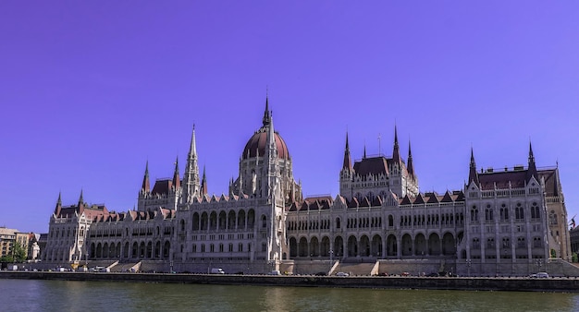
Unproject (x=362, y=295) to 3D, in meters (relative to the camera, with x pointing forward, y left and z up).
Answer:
(70.69, -8.83, -17.05)

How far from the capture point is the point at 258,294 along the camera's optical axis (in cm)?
7338

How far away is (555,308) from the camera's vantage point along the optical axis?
55.0m

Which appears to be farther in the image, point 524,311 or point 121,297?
point 121,297

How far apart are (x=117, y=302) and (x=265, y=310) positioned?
18.8 meters

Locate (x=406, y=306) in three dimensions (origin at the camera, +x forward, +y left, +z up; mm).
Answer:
(58938, -11869, -15246)

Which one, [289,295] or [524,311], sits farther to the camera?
[289,295]

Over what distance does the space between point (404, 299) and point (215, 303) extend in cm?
2118

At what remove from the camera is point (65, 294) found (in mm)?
75000

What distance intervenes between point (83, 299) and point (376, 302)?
112 feet

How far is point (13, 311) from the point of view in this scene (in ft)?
185

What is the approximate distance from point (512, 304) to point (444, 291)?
17566mm

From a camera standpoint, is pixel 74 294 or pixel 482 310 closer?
pixel 482 310

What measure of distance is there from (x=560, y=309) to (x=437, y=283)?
26205 millimetres

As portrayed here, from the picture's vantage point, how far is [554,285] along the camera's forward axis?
241ft

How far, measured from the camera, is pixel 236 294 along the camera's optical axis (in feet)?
245

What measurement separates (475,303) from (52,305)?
148 ft

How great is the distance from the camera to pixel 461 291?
76.8 m

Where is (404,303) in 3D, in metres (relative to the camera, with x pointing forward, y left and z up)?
(61.53, -12.20, -15.62)

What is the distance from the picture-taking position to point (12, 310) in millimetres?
57156

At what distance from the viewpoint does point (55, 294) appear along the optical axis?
76750 millimetres
